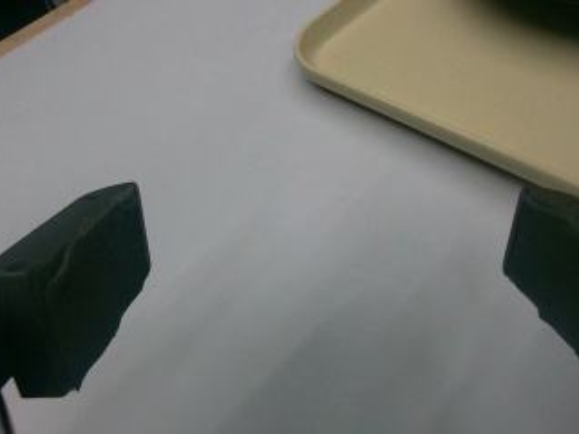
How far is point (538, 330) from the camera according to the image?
10.9 cm

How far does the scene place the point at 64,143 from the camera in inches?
8.80

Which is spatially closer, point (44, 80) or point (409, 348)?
point (409, 348)

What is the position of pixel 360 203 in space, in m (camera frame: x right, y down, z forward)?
(0.027, -0.005, 0.150)

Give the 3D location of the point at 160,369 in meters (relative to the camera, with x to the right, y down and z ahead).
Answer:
(-0.043, 0.050, 0.130)

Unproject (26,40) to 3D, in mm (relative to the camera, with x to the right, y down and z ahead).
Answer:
(-219, -147, 330)

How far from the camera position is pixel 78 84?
26.3 centimetres

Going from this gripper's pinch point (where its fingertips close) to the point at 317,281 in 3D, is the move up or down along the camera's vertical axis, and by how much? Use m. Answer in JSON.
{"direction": "down", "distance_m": 0.027}

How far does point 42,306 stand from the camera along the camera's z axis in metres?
0.06

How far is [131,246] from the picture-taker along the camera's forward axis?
86 millimetres

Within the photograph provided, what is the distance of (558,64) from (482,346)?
13.4cm

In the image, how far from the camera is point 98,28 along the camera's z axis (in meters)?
0.31

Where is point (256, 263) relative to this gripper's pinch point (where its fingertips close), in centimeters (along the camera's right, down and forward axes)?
(-2.0, 2.2, 3.8)

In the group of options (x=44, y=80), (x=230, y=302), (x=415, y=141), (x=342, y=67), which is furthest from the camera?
(x=44, y=80)

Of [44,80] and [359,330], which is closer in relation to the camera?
[359,330]

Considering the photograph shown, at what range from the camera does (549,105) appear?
154mm

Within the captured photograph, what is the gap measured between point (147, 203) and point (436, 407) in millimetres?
140

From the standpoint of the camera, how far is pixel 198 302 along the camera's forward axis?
0.14m

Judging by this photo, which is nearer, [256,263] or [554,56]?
[256,263]

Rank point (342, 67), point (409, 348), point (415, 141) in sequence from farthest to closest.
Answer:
point (342, 67) > point (415, 141) > point (409, 348)

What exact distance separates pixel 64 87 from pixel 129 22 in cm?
8.0

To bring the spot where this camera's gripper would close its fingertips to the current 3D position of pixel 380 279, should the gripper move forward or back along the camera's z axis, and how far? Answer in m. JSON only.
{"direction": "forward", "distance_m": 0.022}

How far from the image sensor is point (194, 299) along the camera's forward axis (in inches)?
5.62

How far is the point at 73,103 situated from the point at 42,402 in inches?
7.26

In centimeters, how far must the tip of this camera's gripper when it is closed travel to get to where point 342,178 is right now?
5.6

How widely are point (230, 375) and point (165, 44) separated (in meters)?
0.23

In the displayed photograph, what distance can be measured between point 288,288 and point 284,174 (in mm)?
54
